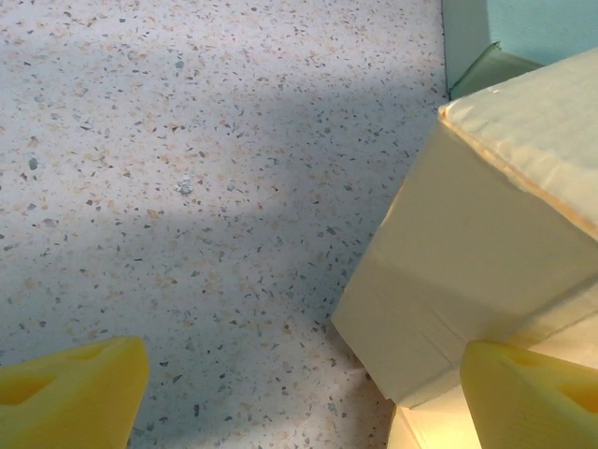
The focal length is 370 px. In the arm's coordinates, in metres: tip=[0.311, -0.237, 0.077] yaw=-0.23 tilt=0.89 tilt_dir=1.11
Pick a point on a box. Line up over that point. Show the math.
Box: pixel (482, 252)
Going straight down, the gripper lands at: (261, 361)
Offset right in the picture ≈ 0.031 m
Offset up in the picture ≈ 0.022 m
Picture right, in the arm's axes = (cos(yaw), sin(yaw)) = (cos(-0.23), sin(-0.23)) = (0.974, -0.228)
Picture up, in the arm's axes = (-sin(yaw), cos(yaw)) = (0.228, 0.974)
Move = offset right · picture right + offset up · picture up = 0.031 · (0.974, -0.228) + 0.022 · (0.228, 0.974) = (0.035, 0.014) m
Target = tip + move = (0.311, -0.237) + (0.035, 0.014) = (0.346, -0.223) m
Length of the move = √(0.035² + 0.014²) = 0.038 m
Already lined up (within 0.02 m)? 0.038 ≥ 0.02, so no
